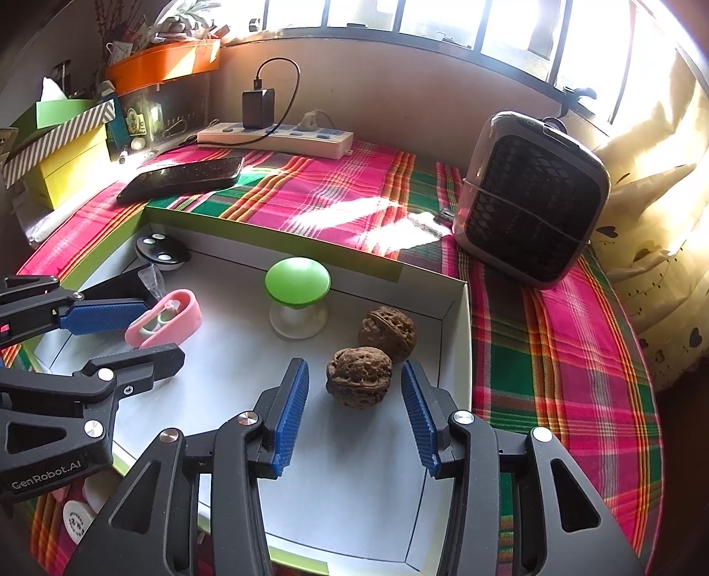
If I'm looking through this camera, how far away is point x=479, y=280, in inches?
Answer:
8.1 in
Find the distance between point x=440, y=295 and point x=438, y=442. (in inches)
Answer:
3.9 in
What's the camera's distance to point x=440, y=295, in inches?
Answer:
6.1 in
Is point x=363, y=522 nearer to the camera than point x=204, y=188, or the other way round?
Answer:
Point x=363, y=522
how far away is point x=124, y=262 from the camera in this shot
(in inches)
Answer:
6.2 in
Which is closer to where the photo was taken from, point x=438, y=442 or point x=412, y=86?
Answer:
Point x=438, y=442
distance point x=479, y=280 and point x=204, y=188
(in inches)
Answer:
11.3 in
